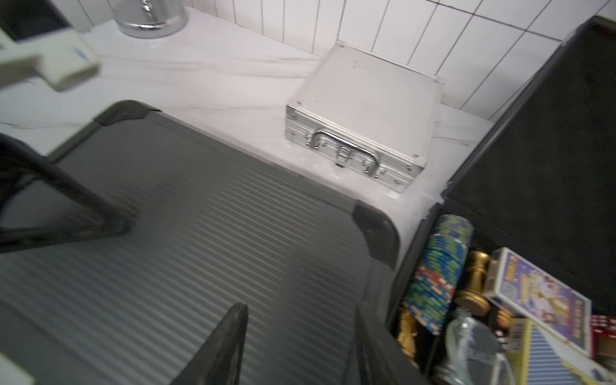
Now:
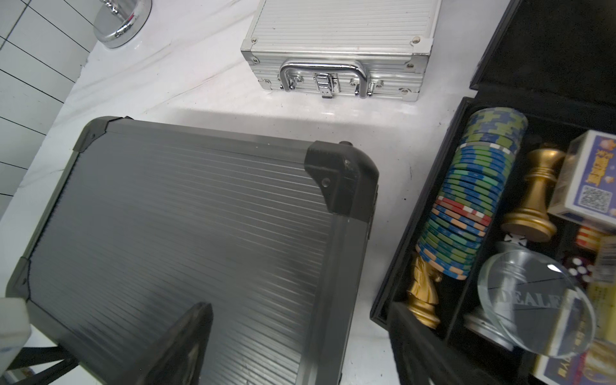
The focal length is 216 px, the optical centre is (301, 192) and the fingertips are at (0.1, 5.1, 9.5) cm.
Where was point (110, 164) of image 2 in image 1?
[146, 149]
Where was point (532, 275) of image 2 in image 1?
[477, 338]
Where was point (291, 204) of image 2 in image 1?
[336, 241]
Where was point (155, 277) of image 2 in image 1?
[187, 276]
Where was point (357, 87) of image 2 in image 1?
[367, 168]
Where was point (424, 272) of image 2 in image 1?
[409, 325]
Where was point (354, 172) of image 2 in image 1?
[390, 231]
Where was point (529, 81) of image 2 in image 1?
[473, 206]
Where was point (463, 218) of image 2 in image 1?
[439, 286]
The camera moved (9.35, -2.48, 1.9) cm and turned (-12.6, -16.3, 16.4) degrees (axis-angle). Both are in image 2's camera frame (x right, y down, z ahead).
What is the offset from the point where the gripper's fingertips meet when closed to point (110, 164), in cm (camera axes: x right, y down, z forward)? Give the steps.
In image 1: (146, 149)
Lens distortion: small
Without the rotation = (146, 149) rotated by (12.6, 16.3, -16.4) degrees = (209, 141)
Shift in x = 209 − 110 = 99 px
Pixels from centre = 209 − 301 = -92 px
Depth = (focal length × move right − pixels from centre × move ahead) / shift = (216 × 9.35 − (-92) × 1.9) / 99 = (2019.6 − (-174.8)) / 99 = 2194.4 / 99 = 22.2 cm
Right of the camera ≈ -19.7 cm
Down from the camera ≈ -2.7 cm
From the fingertips = (right, down, depth) − fingertips = (-19.7, -2.7, 22.2) − (0.1, 5.1, 9.5) = (-19.8, -7.8, 12.7) cm
If I closed now, would that point be between the fingertips? no
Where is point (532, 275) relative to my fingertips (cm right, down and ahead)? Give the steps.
In image 1: (477, 338)
Lens distortion: small
Without the rotation = (477, 338) rotated by (12.6, 16.3, -16.4) degrees = (624, 240)
Shift in x = 624 − 532 = 92 px
Pixels from centre = 624 − 301 = 323 px
Depth = (focal length × move right − pixels from centre × move ahead) / shift = (216 × 9.35 − 323 × 1.9) / 92 = (2019.6 − 613.7) / 92 = 1405.9 / 92 = 15.3 cm
Right of the camera ≈ 16.5 cm
Down from the camera ≈ 5.5 cm
From the fingertips = (right, down, depth) − fingertips = (16.5, 5.5, 15.3) − (0.1, 5.1, 9.5) = (16.4, 0.4, 5.8) cm
If I closed now, would that point be between the fingertips? no
